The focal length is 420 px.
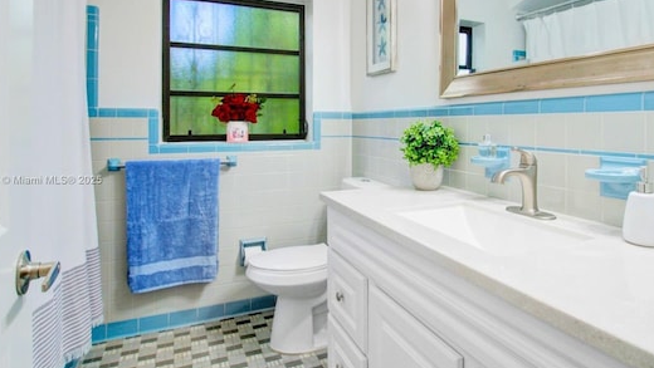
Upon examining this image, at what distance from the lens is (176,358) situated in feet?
6.64

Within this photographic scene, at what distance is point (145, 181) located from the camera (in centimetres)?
212

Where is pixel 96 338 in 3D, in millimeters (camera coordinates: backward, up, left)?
(-2174, -785, 1170)

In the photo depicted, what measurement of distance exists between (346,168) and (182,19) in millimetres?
1262

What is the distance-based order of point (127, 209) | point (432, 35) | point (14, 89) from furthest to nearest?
point (127, 209)
point (432, 35)
point (14, 89)

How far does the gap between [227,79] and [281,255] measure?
3.62 ft

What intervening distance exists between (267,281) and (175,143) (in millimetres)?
910

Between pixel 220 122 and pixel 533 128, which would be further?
pixel 220 122

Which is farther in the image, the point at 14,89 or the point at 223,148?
the point at 223,148

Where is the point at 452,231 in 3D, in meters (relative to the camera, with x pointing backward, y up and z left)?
(-1.33, -0.15, -0.40)

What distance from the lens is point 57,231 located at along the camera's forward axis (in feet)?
4.49

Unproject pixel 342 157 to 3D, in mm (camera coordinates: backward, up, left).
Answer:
(-2569, 164, -98)

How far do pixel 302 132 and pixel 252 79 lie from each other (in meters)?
0.44

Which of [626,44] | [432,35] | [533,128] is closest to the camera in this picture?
[626,44]

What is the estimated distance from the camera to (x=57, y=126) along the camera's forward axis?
1.39 meters

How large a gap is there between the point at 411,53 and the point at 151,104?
1330 millimetres

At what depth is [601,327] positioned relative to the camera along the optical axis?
52 cm

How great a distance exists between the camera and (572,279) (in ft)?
2.23

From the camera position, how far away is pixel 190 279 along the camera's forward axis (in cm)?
225

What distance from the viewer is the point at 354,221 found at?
1340 mm

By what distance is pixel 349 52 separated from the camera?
2.54 meters

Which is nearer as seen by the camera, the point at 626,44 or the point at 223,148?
the point at 626,44

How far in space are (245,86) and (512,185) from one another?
5.58ft
